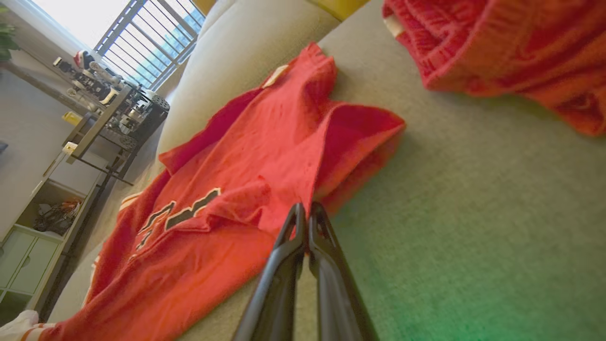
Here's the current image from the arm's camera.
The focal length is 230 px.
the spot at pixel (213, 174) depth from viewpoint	8.7 inches
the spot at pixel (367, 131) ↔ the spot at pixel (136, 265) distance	7.8 inches
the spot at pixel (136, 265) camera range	7.2 inches
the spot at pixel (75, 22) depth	108.3 inches
